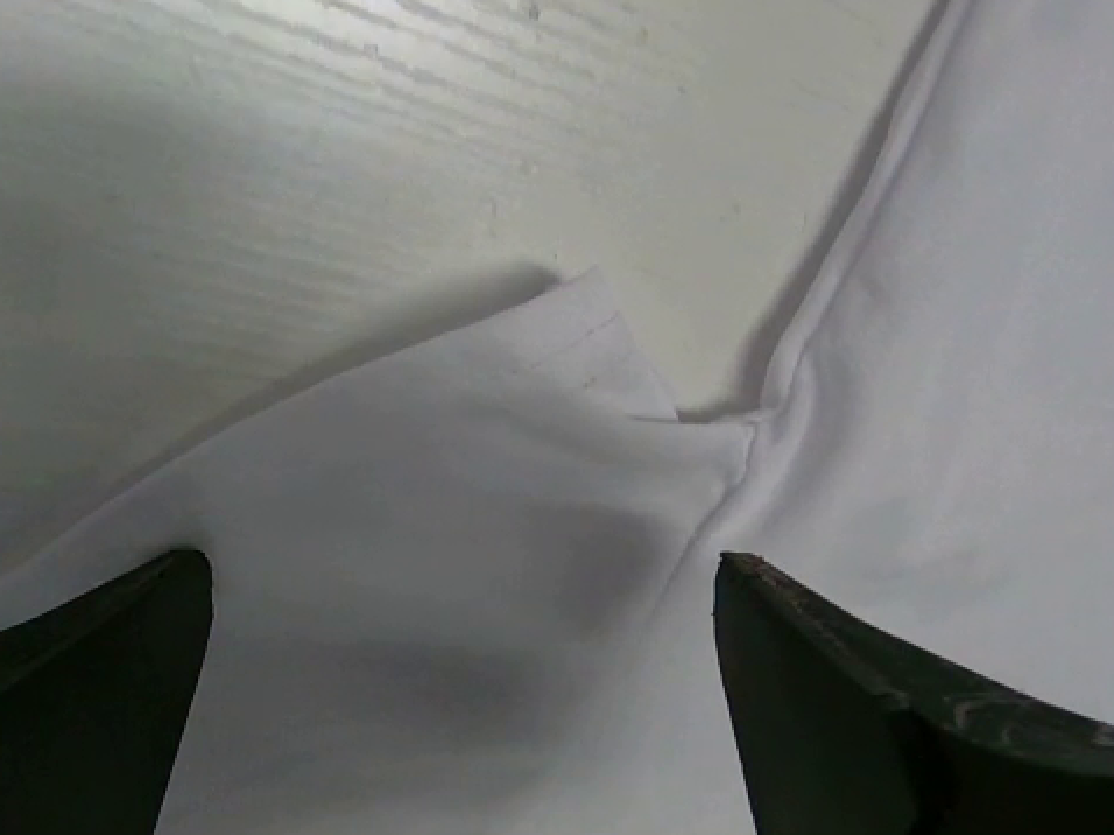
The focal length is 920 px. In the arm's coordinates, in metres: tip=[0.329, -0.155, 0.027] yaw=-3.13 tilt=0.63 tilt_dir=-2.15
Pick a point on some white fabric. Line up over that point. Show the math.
White fabric: pixel (455, 796)
Going straight down, the gripper lands at: (426, 533)
Gap right in the picture ≈ 0.005 m
Gap up in the picture ≈ -0.061 m
Picture right, in the arm's axes = (cos(yaw), sin(yaw)) = (cos(-3.13), sin(-3.13)) = (-1.000, -0.012)
Picture up, in the arm's axes = (-sin(yaw), cos(yaw)) = (0.012, -1.000)
Move = gap right × picture right + gap up × picture up = 0.005 × (-1.000, -0.012) + (-0.061) × (0.012, -1.000) = (-0.006, 0.061) m
New position = tip + move = (0.329, -0.155) + (-0.006, 0.061) = (0.323, -0.094) m
Length of the move = √((-0.006)² + 0.061²) = 0.061 m
Already lined up (within 0.02 m)? 0.061 ≥ 0.02, so no
